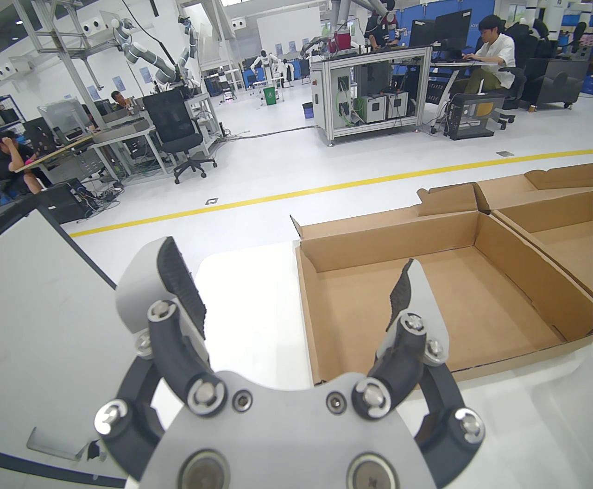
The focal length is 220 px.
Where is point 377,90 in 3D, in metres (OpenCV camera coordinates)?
(1.178, -2.097, 2.863)

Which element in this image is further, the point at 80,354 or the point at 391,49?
the point at 391,49

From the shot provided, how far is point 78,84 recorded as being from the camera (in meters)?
2.849

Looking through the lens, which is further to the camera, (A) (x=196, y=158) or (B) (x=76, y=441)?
(A) (x=196, y=158)

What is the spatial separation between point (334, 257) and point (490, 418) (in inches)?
10.90

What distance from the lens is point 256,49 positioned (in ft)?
17.552

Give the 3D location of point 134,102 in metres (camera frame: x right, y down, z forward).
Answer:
(-2.321, -2.175, 3.143)

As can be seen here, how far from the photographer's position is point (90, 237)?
217.2 centimetres

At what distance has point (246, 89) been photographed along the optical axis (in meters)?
6.006

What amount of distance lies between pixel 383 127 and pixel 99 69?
462.5 cm

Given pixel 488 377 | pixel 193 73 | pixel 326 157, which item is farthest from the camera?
pixel 193 73

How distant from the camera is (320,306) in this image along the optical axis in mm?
319

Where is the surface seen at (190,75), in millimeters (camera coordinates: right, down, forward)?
(-1611, -2815, 3465)

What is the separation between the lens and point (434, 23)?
2263 mm

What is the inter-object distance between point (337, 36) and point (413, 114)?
133.7 centimetres

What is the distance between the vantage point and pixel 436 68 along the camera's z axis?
8.175 ft

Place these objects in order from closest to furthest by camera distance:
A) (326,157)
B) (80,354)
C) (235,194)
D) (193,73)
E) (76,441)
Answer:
(76,441)
(80,354)
(235,194)
(326,157)
(193,73)

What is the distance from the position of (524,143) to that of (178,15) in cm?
493.0

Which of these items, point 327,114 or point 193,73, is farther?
point 193,73

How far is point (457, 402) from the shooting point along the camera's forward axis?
0.067m

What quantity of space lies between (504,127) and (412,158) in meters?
1.482

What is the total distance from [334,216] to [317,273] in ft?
4.668

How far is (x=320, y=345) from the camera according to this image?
246 millimetres
